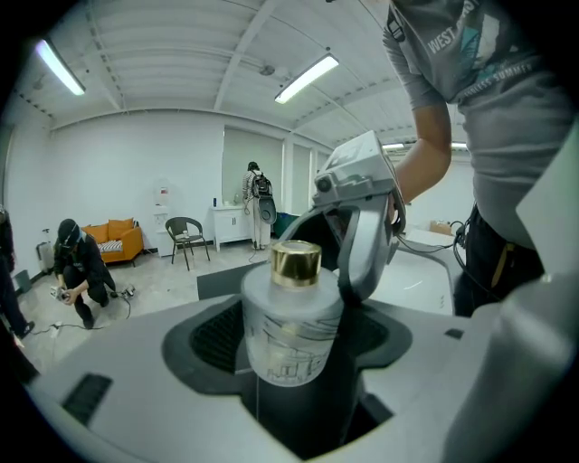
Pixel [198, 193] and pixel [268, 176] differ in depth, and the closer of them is pixel [198, 193].
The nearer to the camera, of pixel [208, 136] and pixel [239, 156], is pixel [208, 136].
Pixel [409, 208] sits 3.4m from the camera.
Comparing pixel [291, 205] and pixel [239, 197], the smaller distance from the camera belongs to pixel [239, 197].
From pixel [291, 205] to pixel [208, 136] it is 2.5m.
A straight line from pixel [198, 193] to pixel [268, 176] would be 1.6m long.
